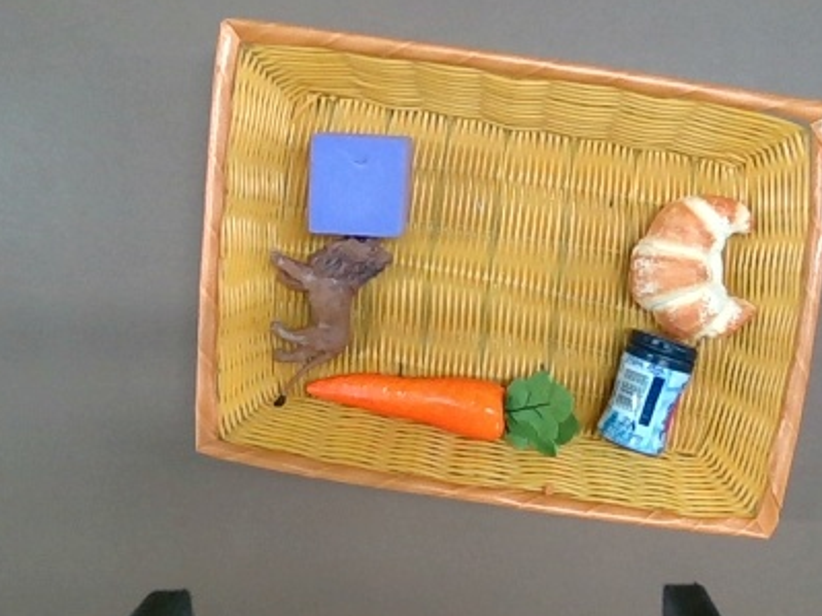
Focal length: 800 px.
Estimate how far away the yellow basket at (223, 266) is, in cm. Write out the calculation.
Real size ≈ 39.0 cm
Edge pixels: (204, 238), (816, 325)
Size in the image = √((816 - 204)² + (325 - 238)²) = 618 px
Depth = focal length · real size / size in the image = 800 · 39.0 / 618 = 50.5 cm
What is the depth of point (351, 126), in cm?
55.0
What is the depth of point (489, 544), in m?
0.591
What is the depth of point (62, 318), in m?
0.579
